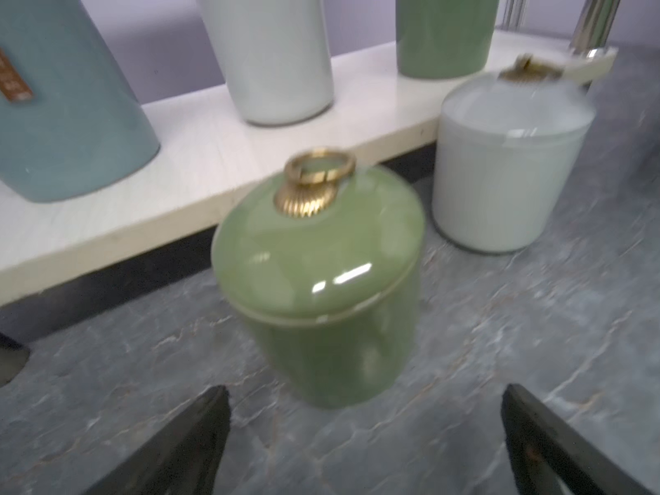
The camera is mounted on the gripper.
<question>Am I right that the white tea canister at 515,119 is wider than 0.035 metres?</question>
<answer>yes</answer>
